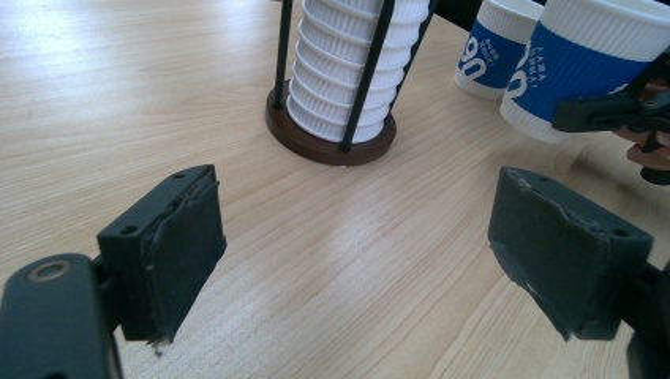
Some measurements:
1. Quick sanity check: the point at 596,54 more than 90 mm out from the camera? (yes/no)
yes
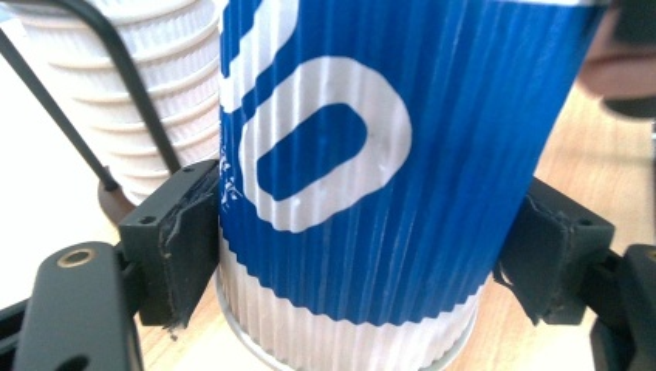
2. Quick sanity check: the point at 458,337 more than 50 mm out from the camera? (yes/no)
yes
